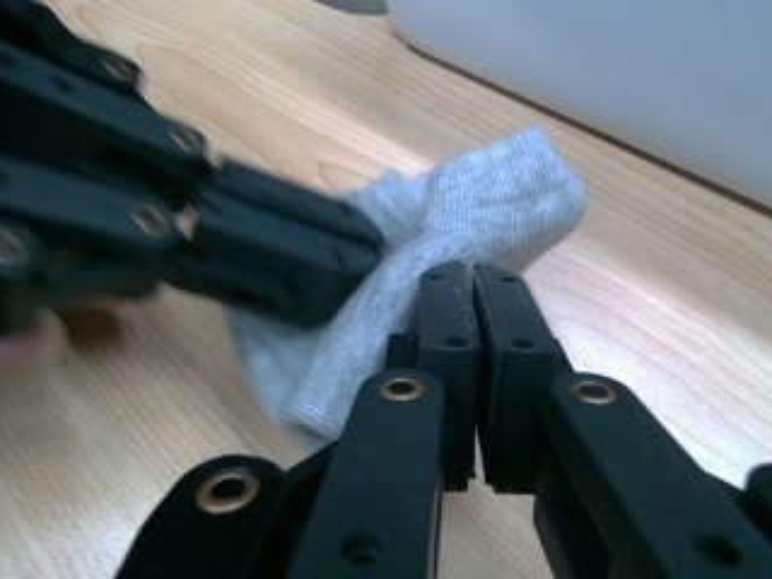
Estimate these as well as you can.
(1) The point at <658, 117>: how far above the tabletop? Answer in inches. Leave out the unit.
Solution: 0.7
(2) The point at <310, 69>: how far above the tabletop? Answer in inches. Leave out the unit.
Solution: 0.0
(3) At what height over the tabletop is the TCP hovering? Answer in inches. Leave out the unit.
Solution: 1.2
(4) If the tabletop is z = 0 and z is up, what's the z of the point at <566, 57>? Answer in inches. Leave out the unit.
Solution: 1.0
